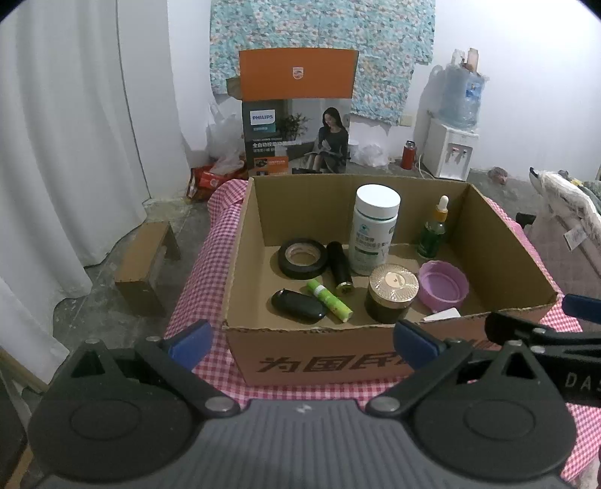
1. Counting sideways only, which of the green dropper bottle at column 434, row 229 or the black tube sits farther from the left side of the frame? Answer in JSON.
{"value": "the green dropper bottle"}
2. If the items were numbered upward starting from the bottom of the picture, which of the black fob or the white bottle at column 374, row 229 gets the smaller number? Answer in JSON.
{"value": "the black fob"}
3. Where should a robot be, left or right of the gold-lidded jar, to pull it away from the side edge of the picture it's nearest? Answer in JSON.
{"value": "left"}
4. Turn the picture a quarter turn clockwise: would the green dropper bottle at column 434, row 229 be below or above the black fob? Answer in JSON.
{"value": "below"}
